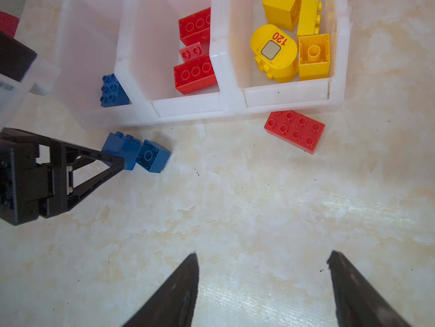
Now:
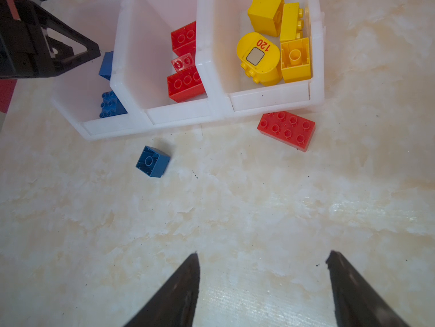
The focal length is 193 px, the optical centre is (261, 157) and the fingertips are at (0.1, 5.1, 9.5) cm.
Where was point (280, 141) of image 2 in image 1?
[287, 142]
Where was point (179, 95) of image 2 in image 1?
[186, 87]
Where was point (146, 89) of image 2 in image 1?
[152, 79]
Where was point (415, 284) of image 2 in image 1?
[420, 294]
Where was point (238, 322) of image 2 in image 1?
[237, 325]
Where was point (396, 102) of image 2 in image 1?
[409, 108]
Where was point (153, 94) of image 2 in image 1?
[159, 85]
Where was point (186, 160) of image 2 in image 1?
[187, 157]
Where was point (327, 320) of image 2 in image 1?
[328, 326]
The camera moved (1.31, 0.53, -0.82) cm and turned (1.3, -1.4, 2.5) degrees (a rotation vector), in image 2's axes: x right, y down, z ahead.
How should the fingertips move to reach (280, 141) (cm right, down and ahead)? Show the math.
Same point in image 1: (287, 142)
Lens distortion: small
Corrected for the turn = (287, 142) rotated by (-1.3, 1.4, -2.5) degrees = (291, 145)
Disparity in x = 291 - 280 = 11 px
Pixels from centre = 291 - 261 = 30 px
Depth = (focal length * move right - pixels from centre * move ahead) / disparity = (193 * 1.31 - 30 * (-0.82)) / 11 = (252.83 - (-24.6)) / 11 = 277.43 / 11 = 25.2 cm
Right of the camera ~ 2.4 cm
Down from the camera ~ -1.9 cm
From the fingertips = (right, down, depth) - fingertips = (2.4, -1.9, 25.2) - (0.1, 5.1, 9.5) = (2.3, -7.0, 15.7) cm
Is that point where the fingertips would close? no
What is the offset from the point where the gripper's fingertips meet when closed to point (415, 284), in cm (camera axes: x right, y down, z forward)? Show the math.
Same point in image 1: (420, 294)
Lens distortion: small
Corrected for the turn = (420, 294) rotated by (-1.3, 1.4, -2.5) degrees = (437, 296)
Disparity in x = 437 - 415 = 22 px
Pixels from centre = 437 - 261 = 176 px
Depth = (focal length * move right - pixels from centre * move ahead) / disparity = (193 * 1.31 - 176 * (-0.82)) / 22 = (252.83 - (-144.32)) / 22 = 397.15 / 22 = 18.1 cm
Right of the camera ~ 14.5 cm
Down from the camera ~ 11.3 cm
From the fingertips = (right, down, depth) - fingertips = (14.5, 11.3, 18.1) - (0.1, 5.1, 9.5) = (14.4, 6.2, 8.6) cm
Is that point where the fingertips would close? no
